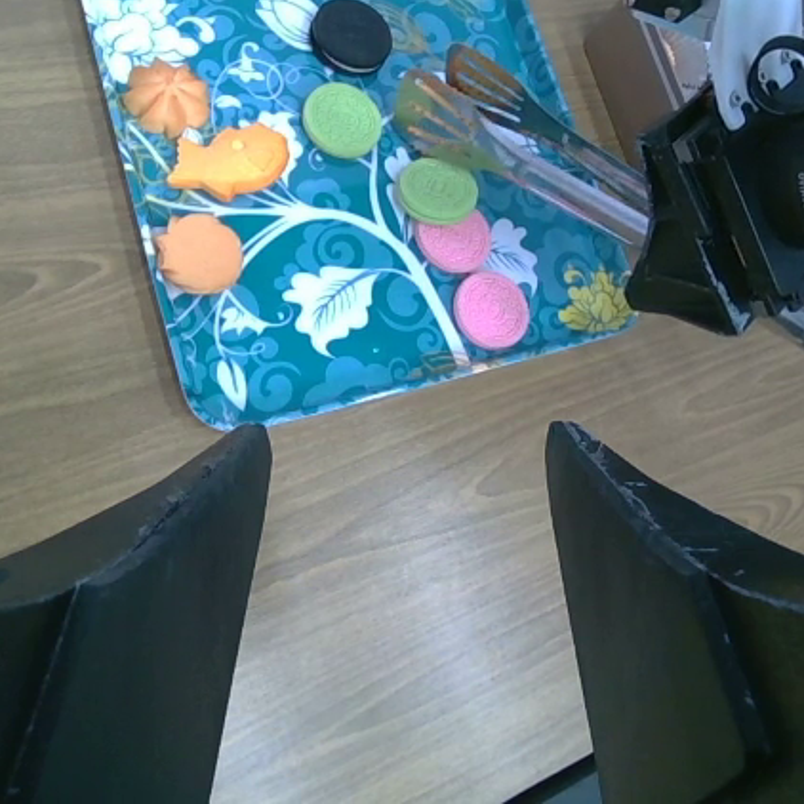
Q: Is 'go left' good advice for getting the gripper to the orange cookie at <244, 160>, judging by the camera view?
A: yes
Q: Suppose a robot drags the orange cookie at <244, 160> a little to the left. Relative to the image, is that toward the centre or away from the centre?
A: away from the centre
